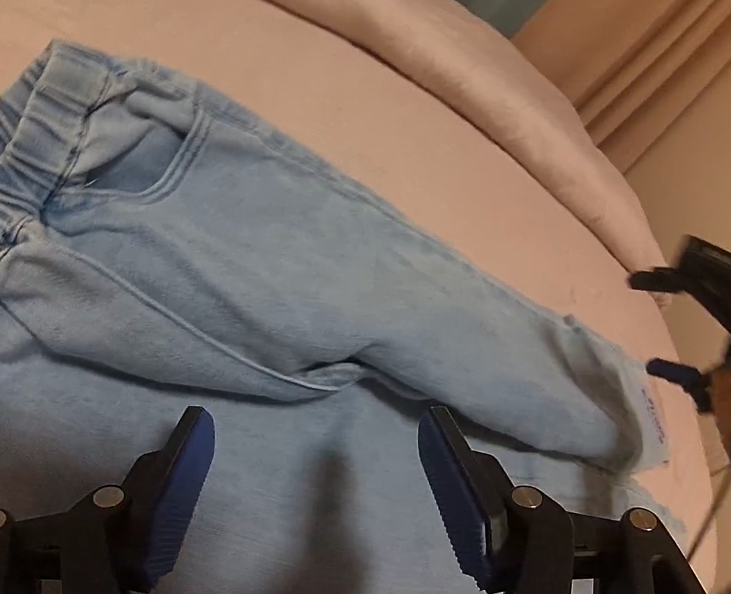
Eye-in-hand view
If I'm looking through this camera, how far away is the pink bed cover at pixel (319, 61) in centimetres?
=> 40.7cm.
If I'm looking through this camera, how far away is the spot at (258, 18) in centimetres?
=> 39.5cm.
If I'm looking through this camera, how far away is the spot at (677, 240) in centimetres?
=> 113.0cm.
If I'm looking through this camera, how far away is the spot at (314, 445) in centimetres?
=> 16.1cm.
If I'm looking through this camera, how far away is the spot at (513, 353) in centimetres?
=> 24.0cm.
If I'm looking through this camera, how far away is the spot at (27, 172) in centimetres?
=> 12.2cm.
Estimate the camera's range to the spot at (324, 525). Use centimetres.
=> 14.4cm.
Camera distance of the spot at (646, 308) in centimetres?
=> 70.2cm.
